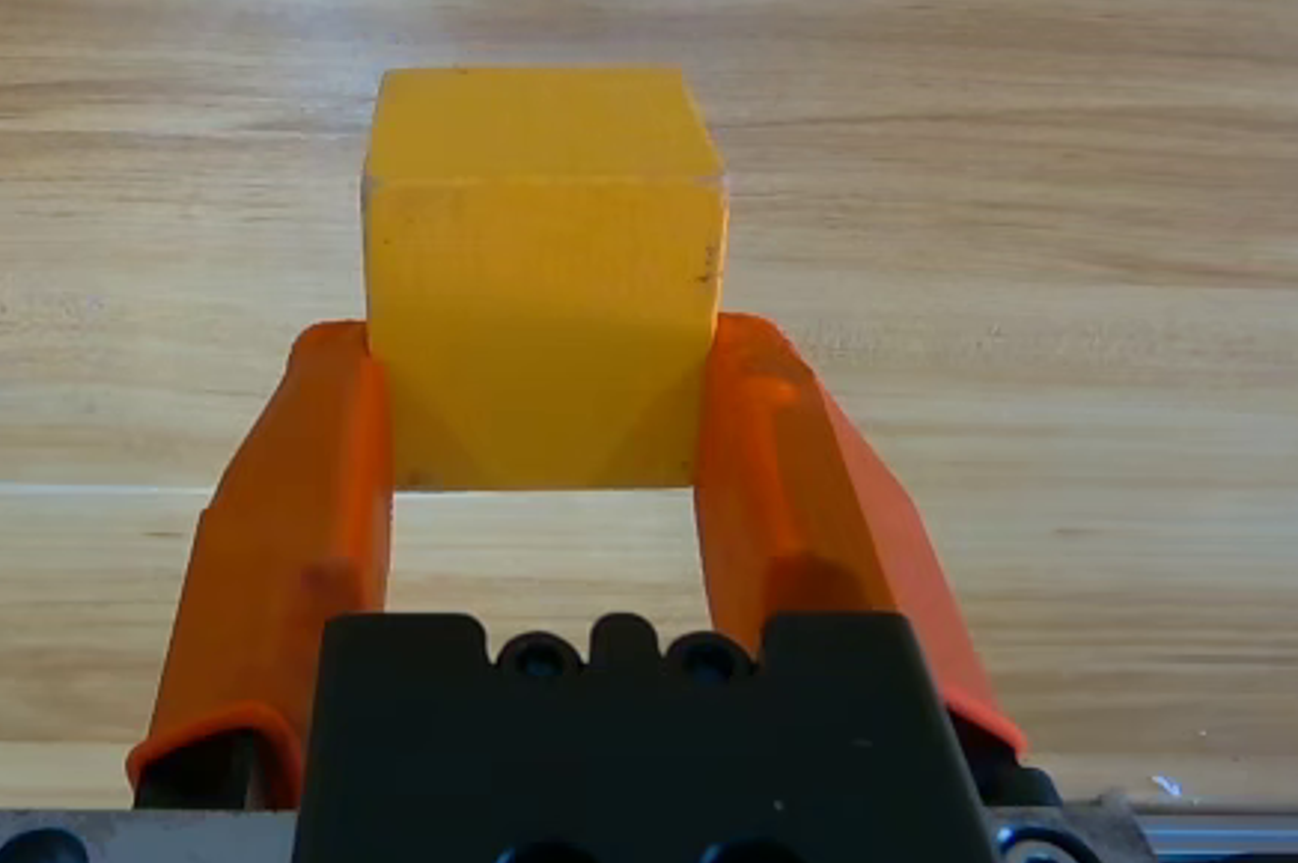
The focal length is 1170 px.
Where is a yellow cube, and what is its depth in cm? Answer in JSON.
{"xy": [540, 197], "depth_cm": 12.6}
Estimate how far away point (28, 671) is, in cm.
32.1
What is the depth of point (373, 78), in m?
0.25
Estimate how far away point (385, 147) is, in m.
0.13
